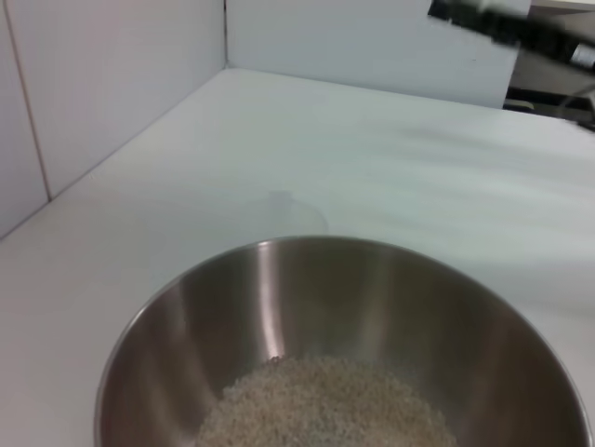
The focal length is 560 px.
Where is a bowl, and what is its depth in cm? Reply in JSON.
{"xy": [280, 308], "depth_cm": 37.9}
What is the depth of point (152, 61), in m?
0.64
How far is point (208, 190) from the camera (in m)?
0.56
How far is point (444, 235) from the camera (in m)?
0.51
